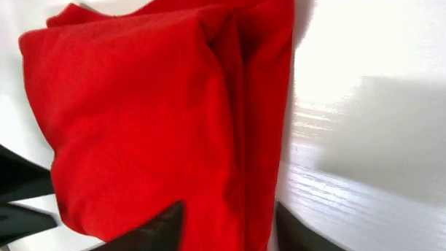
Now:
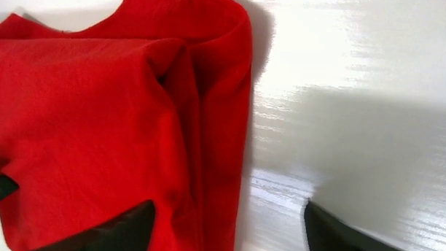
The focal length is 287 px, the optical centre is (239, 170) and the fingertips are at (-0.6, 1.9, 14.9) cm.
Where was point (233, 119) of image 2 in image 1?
[274, 85]
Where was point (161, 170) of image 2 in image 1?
[206, 134]
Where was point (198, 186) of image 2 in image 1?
[241, 151]
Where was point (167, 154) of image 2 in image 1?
[213, 118]
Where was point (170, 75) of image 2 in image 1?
[217, 41]
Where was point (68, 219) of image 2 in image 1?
[118, 190]
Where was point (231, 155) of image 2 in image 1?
[272, 120]
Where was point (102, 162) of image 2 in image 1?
[150, 132]
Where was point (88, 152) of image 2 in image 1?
[138, 123]
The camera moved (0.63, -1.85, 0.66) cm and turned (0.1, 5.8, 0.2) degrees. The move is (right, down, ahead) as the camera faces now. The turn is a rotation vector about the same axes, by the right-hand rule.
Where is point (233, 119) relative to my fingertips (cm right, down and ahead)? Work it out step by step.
Same point in image 1: (274, 85)
Lens distortion: small
Without the rotation = (274, 85) rotated by (-0.1, -5.8, -0.2) degrees = (244, 86)
Shift in y = 86 - 119 = -33 px
Pixels from centre = 86 - 170 = -84 px
Depth = (focal length * move down - pixels from centre * move ahead) / shift = (287 * (-1.85) - (-84) * 0.66) / (-33) = (-530.95 - (-55.44)) / (-33) = -475.51 / (-33) = 14.4 cm
Right of the camera = (x - centre x) * depth / focal length = (233 - 239) * 14.4 / 287 = -0.3 cm
Down from the camera = (y - centre y) * depth / focal length = (119 - 170) * 14.4 / 287 = -2.6 cm
Offset = (right, down, depth) - fingertips = (-0.3, -2.6, 14.4) - (-0.6, 1.9, 14.9) = (0.3, -4.5, -0.5) cm
If I closed now, would that point be between the fingertips? no
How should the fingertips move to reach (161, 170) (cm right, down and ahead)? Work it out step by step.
Same point in image 1: (206, 134)
Lens distortion: small
Without the rotation = (206, 134) rotated by (-0.1, -5.8, -0.2) degrees = (176, 134)
Shift in y = 134 - 170 = -36 px
Pixels from centre = 134 - 170 = -36 px
Depth = (focal length * move down - pixels from centre * move ahead) / shift = (287 * (-1.85) - (-36) * 0.66) / (-36) = (-530.95 - (-23.76)) / (-36) = -507.19 / (-36) = 14.1 cm
Right of the camera = (x - centre x) * depth / focal length = (161 - 239) * 14.1 / 287 = -3.8 cm
Down from the camera = (y - centre y) * depth / focal length = (170 - 170) * 14.1 / 287 = 0.0 cm
Offset = (right, down, depth) - fingertips = (-3.8, 0.0, 14.1) - (-0.6, 1.9, 14.9) = (-3.2, -1.9, -0.8) cm
If I closed now, would that point be between the fingertips? no
